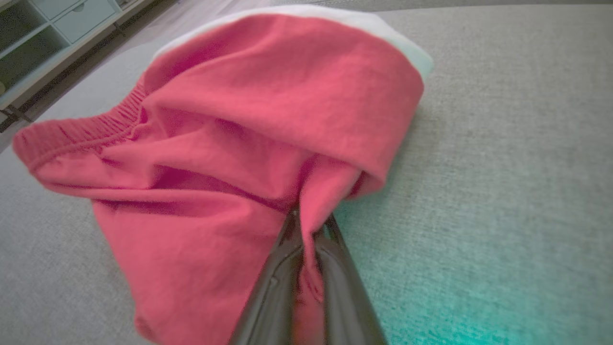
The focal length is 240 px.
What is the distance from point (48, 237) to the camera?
161 mm

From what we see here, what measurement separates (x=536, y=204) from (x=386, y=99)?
6.7cm

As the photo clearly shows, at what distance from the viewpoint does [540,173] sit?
0.088 m

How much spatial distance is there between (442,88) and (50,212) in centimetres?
28.9

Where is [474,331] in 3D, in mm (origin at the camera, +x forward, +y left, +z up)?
(70, -52, -43)

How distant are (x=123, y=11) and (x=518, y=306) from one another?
7.864 feet

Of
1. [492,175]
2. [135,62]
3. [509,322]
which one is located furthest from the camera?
[135,62]

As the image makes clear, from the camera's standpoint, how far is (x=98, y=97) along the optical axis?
286mm

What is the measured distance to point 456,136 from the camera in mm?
108

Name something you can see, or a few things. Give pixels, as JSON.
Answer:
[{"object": "red cloth", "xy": [249, 144]}]

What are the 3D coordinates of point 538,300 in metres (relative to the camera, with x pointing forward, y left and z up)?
(0.069, -0.072, -0.034)

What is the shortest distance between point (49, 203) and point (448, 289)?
279mm

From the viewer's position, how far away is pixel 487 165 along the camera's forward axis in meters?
0.096

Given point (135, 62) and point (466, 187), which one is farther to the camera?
point (135, 62)

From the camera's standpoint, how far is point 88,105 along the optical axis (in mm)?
278

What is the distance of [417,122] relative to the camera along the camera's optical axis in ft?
0.389

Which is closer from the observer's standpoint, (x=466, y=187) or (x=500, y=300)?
(x=500, y=300)

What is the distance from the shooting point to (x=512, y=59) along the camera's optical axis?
0.128 metres
